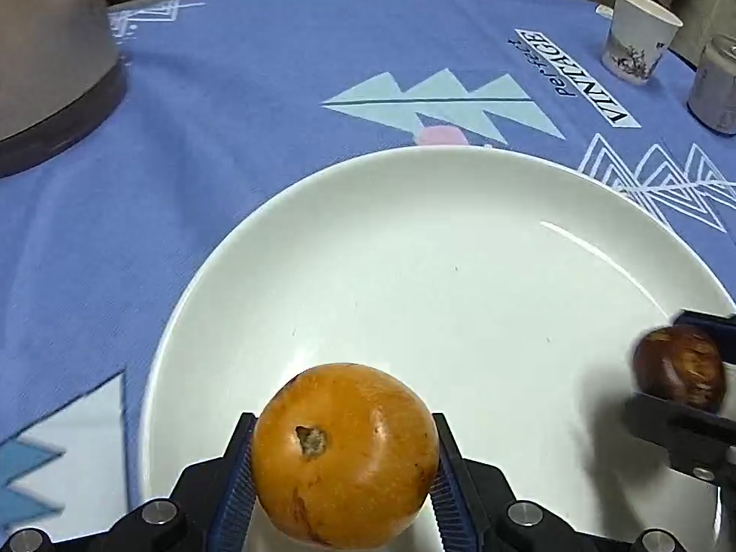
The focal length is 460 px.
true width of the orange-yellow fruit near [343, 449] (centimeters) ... 4.2
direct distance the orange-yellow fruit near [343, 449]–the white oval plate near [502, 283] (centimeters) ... 13.5
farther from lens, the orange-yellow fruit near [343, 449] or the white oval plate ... white oval plate
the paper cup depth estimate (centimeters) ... 30.0
